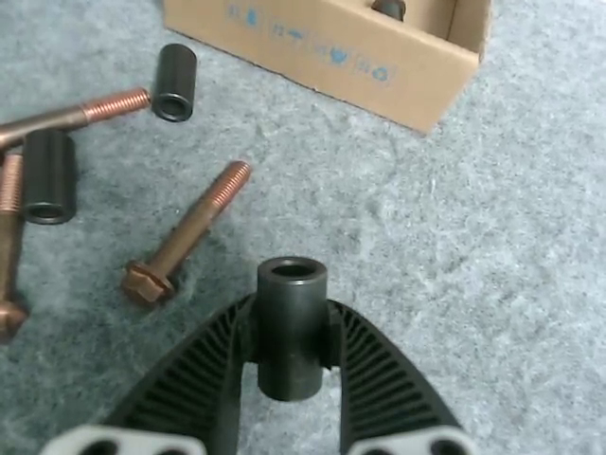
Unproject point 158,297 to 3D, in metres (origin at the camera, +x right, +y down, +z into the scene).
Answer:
(-0.056, 0.025, 0.154)

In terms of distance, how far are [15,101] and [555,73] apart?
1.007 feet

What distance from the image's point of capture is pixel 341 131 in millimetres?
219

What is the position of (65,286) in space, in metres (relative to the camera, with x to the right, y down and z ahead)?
(-0.091, 0.021, 0.157)

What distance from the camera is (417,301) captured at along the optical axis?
0.18 metres

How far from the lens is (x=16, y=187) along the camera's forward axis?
0.16 m

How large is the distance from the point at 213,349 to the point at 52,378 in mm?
79

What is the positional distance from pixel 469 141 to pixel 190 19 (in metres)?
0.16

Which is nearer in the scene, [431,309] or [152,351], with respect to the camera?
[152,351]

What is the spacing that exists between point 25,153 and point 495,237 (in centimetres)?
20.7

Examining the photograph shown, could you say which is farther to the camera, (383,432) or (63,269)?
(63,269)

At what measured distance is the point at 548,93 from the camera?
0.887 feet

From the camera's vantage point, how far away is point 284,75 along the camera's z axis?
0.734ft

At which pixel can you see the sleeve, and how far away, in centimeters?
(293, 360), 11.6 centimeters

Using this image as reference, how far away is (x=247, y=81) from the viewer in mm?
220

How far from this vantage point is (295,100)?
0.22 m

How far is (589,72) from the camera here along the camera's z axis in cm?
29.1

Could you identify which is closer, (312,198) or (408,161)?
(312,198)
